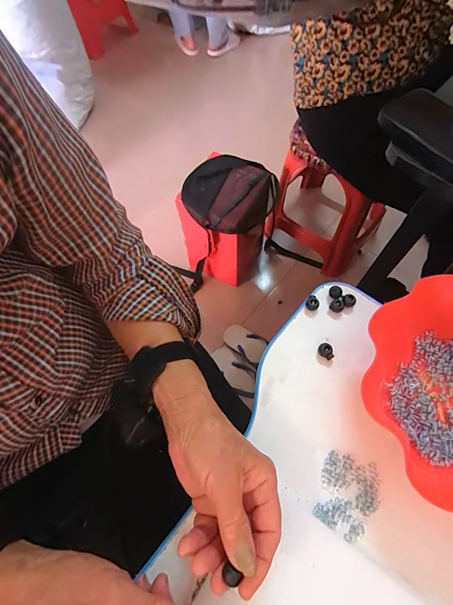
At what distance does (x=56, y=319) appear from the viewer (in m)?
0.314

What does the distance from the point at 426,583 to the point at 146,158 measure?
221.4cm

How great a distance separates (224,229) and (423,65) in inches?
20.80

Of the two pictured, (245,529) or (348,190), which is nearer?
(245,529)

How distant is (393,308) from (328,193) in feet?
3.683

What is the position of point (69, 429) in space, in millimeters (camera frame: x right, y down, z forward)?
(-180, 145, 371)

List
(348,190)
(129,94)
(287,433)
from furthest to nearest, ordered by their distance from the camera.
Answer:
(129,94) > (348,190) > (287,433)

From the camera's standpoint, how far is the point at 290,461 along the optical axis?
12.31 inches

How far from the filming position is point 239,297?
1.128 meters

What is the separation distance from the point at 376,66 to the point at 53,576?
860 millimetres

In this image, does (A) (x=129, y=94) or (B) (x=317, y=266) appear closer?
(B) (x=317, y=266)

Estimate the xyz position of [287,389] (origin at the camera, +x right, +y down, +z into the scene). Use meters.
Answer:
(0.066, 0.094, 0.343)

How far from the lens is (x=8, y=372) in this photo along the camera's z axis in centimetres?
28.7

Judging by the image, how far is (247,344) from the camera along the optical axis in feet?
3.384

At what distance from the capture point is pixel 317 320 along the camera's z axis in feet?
1.242

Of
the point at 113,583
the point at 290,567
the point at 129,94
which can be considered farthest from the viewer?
the point at 129,94

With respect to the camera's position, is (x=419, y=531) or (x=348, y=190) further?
(x=348, y=190)

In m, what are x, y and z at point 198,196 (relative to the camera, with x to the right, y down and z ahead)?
(-0.075, -0.286, 0.890)

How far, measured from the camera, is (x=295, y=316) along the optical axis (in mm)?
383

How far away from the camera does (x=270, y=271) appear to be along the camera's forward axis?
3.918 feet

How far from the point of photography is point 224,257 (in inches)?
44.60

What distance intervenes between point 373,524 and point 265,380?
0.163m

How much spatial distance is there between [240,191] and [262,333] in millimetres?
440
